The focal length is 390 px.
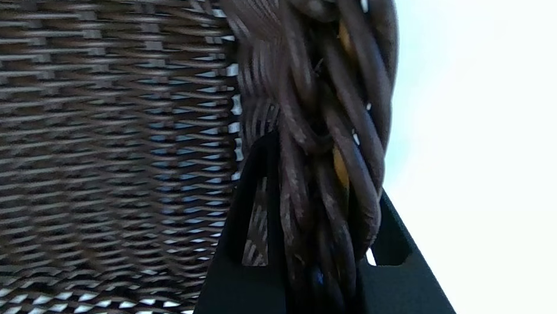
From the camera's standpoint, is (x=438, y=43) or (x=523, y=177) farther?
(x=523, y=177)

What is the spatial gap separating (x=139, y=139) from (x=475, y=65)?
6.70 inches

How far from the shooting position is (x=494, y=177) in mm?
229

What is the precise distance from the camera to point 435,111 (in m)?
0.209

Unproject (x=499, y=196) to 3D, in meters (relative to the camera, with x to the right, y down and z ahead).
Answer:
(0.132, 0.024, 0.234)

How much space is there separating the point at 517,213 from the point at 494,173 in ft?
0.111

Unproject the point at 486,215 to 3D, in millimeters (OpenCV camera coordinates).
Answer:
(126, 36, 237)

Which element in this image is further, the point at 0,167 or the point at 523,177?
the point at 523,177

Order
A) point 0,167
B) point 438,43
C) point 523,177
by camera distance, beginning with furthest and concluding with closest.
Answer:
point 523,177
point 438,43
point 0,167

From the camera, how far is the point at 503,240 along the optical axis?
0.244 metres

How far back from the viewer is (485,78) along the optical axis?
205 millimetres

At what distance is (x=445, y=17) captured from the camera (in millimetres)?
190

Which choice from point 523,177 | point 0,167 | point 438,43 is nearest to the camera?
point 0,167

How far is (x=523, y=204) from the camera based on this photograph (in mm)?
237

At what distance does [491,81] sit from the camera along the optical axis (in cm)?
20.7

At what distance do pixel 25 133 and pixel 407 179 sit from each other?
0.186 meters

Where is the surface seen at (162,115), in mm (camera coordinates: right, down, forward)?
(-41, -15, 135)

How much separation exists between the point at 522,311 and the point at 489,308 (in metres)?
0.024

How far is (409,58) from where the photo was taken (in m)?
0.195

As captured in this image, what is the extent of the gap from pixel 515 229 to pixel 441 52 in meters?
0.126

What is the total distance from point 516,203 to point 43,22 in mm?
258

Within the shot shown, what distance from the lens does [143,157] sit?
14.0cm
